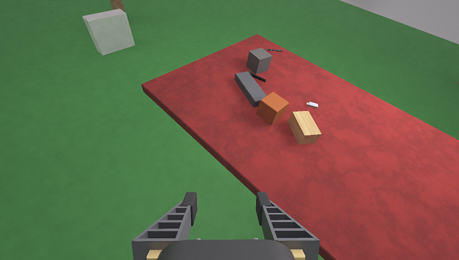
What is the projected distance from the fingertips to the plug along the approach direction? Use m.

0.369 meters

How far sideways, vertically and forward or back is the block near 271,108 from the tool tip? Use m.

right: 0.105 meters, up: 0.064 meters and forward: 0.277 meters

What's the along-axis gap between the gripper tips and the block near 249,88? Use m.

0.367 meters

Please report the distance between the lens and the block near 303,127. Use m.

0.435 meters

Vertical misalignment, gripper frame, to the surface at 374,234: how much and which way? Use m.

down: 0.149 meters

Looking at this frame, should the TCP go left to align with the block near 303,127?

no

